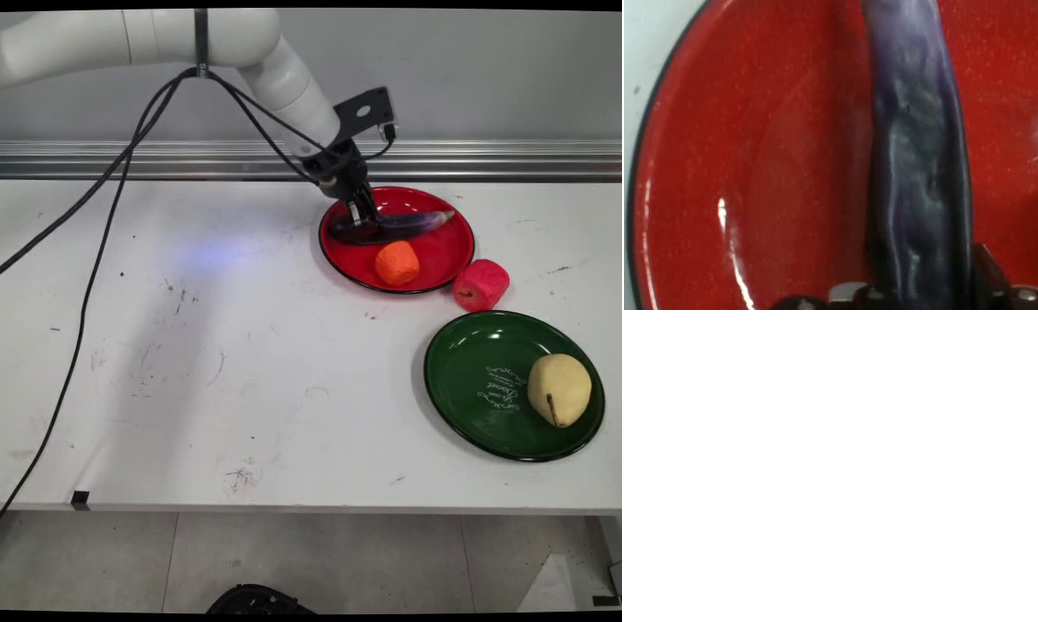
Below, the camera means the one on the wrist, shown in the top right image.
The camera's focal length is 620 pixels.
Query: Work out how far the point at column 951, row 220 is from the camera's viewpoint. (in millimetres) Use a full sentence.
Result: From the viewpoint of this photo, the point at column 951, row 220 is 171mm away.
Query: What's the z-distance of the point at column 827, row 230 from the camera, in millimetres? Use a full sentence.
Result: Relative to the camera, the point at column 827, row 230 sits at a depth of 222mm.
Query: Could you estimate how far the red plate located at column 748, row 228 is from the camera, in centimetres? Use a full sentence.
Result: Measured from the camera, the red plate located at column 748, row 228 is 22.4cm away.
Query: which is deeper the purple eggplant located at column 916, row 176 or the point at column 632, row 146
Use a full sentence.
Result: When the purple eggplant located at column 916, row 176 and the point at column 632, row 146 are compared by camera distance, the farther is the point at column 632, row 146.
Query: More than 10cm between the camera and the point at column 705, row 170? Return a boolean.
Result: True
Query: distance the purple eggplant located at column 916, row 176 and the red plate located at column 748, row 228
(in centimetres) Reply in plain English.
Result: Straight-line distance, the purple eggplant located at column 916, row 176 to the red plate located at column 748, row 228: 7.6cm.
